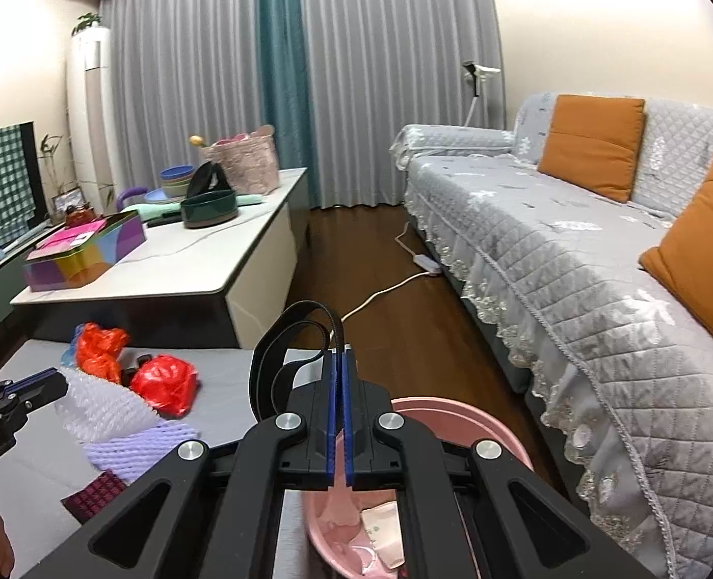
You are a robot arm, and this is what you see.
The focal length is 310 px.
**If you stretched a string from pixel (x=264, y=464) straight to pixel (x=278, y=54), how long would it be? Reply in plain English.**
Roughly 225.3 cm.

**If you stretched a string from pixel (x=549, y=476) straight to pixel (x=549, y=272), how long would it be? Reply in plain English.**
Roughly 42.6 cm.

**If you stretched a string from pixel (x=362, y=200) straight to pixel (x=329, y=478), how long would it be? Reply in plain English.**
Roughly 228.0 cm.

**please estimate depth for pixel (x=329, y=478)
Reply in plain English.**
Its depth is about 6.5 cm.

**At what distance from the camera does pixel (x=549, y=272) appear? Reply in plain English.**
48.0 cm or so.

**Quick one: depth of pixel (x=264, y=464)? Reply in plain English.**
Looks like 6.0 cm.

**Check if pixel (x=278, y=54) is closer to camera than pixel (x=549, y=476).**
No.

